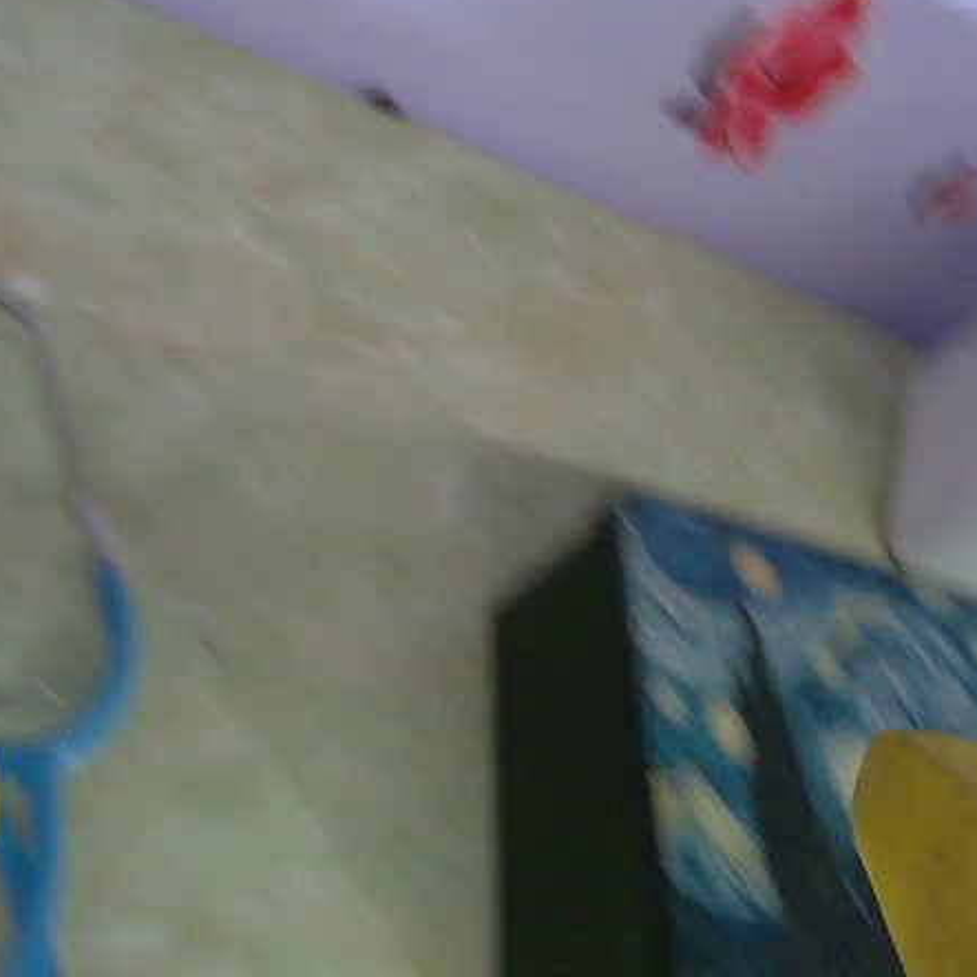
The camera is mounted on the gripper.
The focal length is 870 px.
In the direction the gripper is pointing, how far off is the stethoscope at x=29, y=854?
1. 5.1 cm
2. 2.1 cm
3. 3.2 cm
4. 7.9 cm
4. 7.9 cm
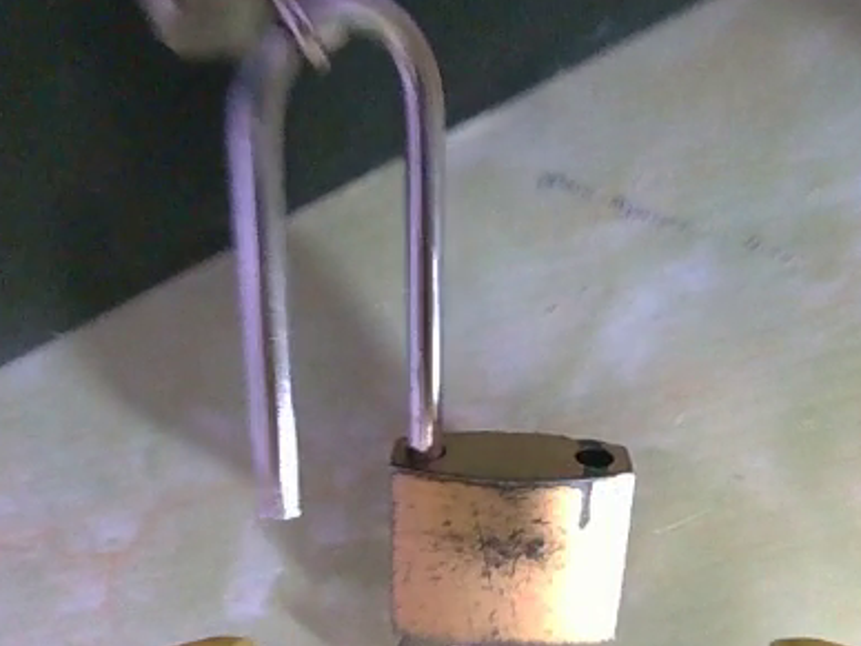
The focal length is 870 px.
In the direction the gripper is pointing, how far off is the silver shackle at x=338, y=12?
1.3 cm
